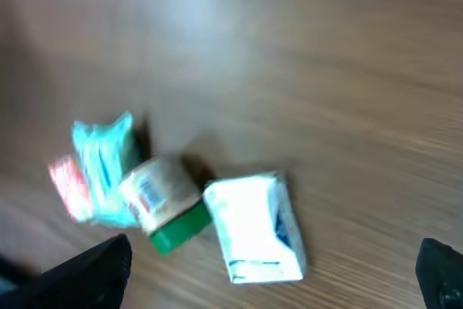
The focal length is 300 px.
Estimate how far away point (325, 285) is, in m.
0.306
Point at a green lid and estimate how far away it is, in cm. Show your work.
Location: (181, 229)
Endpoints: (155, 246), (207, 210)
Span in the image = √((207 − 155)² + (246 − 210)²) = 63 px
Physical span ≈ 5.8 cm
Depth = focal length × physical span ÷ span in the image = 300 × 5.8 ÷ 63 = 27.6 cm
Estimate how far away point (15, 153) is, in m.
0.422
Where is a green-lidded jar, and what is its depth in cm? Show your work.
Location: (161, 193)
Endpoints: (141, 164), (190, 238)
Span in the image = √((190 − 141)² + (238 − 164)²) = 89 px
Physical span ≈ 8.6 cm
Depth = focal length × physical span ÷ span in the image = 300 × 8.6 ÷ 89 = 29.0 cm
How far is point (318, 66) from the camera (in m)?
0.269
